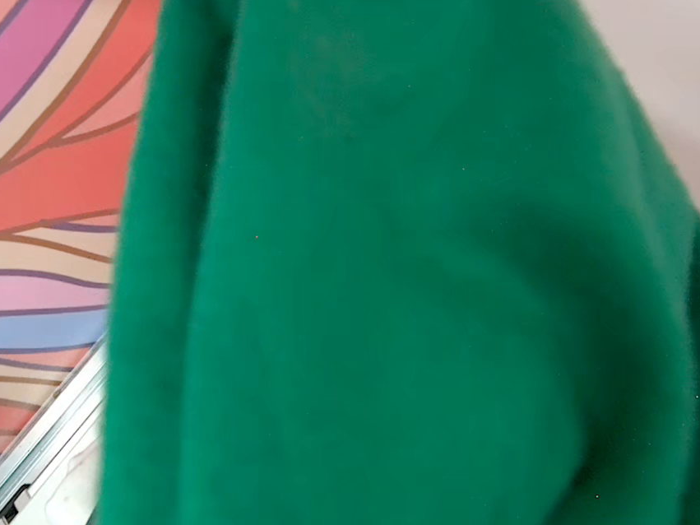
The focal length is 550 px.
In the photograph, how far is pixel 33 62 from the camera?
19.0 centimetres

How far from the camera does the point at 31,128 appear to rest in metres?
0.207

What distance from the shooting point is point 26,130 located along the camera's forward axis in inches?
8.06

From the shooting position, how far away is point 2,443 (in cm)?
31.2

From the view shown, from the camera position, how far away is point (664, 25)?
296mm

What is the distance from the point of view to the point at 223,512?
0.087 meters

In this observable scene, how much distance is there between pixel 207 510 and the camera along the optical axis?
9.0 cm
